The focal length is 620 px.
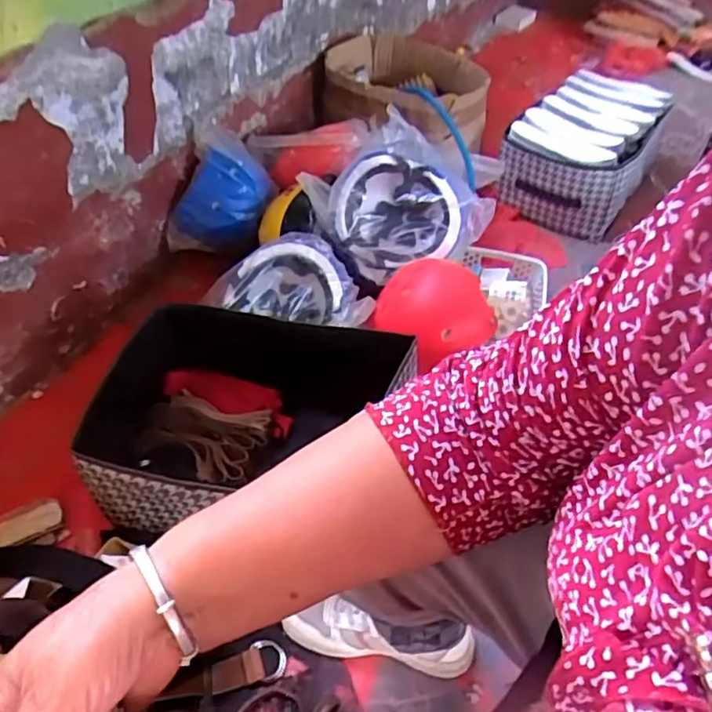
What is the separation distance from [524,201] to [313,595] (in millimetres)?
1283

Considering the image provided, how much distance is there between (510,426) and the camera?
333mm

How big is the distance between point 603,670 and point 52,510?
2.759ft

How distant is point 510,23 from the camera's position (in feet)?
7.836

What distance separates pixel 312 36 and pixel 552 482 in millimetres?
1324

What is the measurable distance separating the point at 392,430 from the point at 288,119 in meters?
1.265

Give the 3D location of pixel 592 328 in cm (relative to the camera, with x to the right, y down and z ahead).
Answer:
(10.8, -1.3, 28.0)

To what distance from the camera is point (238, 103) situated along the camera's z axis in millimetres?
1282

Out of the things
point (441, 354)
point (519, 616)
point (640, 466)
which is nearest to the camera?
point (640, 466)

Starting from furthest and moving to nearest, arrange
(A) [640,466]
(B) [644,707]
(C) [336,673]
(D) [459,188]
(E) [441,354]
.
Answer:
(D) [459,188]
(E) [441,354]
(C) [336,673]
(A) [640,466]
(B) [644,707]

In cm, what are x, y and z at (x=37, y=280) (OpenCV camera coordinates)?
(-52.3, -12.4, 100.9)

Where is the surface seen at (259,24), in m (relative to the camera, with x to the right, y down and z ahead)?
(-0.195, -0.666, 1.236)

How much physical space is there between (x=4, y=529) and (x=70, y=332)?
380mm

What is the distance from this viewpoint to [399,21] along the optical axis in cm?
164.8

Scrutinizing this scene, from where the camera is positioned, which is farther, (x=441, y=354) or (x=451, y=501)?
(x=441, y=354)

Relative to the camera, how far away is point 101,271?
44.58 inches

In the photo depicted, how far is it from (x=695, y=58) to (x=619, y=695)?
8.349 ft

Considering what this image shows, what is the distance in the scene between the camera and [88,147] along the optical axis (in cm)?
100.6

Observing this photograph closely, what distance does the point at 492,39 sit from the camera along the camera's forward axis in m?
2.218

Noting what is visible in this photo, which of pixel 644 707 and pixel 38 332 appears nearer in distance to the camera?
pixel 644 707

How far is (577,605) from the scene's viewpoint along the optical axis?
0.293 metres

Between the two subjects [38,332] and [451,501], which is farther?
[38,332]

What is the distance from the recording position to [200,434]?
978 mm
